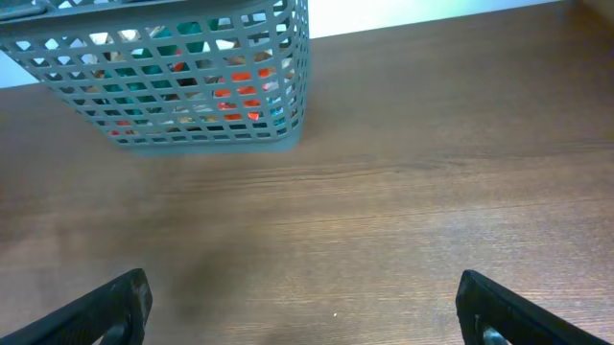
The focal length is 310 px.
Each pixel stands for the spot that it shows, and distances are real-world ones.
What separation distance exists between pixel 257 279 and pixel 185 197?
0.191m

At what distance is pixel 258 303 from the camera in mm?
379

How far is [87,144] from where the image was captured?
621 millimetres

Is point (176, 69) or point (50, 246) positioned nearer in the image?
point (176, 69)

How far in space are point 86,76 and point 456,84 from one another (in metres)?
0.585

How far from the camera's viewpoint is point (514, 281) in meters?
0.350

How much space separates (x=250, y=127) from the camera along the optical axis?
1.530 feet

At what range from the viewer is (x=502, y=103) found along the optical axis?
1.710 feet

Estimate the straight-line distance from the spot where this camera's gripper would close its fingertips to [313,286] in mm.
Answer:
306

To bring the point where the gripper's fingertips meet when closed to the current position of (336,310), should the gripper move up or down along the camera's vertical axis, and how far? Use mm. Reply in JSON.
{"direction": "down", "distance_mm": 127}

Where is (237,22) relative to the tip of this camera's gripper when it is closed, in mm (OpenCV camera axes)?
(-69, -189, 225)

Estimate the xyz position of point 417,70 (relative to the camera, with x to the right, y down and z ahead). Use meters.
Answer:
(0.223, -0.198, 0.609)

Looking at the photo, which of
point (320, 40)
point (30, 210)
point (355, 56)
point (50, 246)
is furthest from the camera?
point (320, 40)

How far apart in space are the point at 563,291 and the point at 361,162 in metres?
0.286

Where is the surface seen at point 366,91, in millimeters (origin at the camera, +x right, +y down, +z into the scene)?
(117, -152, 591)

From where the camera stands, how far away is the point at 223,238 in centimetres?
44.3

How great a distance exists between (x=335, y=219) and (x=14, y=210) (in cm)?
55.8

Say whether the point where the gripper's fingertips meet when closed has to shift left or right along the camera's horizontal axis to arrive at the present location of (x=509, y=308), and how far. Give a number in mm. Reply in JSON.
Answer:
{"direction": "right", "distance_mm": 48}

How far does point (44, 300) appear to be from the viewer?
423 millimetres

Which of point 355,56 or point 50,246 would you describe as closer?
point 50,246

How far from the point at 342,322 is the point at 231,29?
1.131ft

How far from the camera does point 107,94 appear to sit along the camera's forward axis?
424 millimetres

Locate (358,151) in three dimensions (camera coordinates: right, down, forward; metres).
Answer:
(0.087, -0.031, 0.503)

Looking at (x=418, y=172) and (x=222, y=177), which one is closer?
(x=418, y=172)

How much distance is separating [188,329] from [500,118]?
55.0cm

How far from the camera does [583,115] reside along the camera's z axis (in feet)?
1.574

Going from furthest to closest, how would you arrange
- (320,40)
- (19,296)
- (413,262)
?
1. (320,40)
2. (19,296)
3. (413,262)
